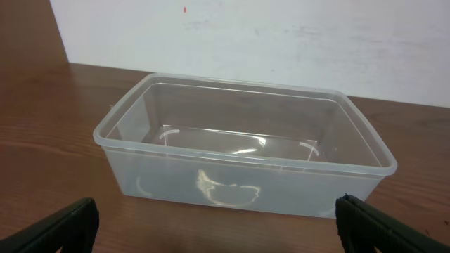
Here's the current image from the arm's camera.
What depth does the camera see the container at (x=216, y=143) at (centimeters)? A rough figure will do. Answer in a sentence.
In camera coordinates, the container at (x=216, y=143) has a depth of 40cm.
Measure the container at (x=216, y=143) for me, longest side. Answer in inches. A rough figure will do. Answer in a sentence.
The object referred to as the container at (x=216, y=143) is roughly 12in long.
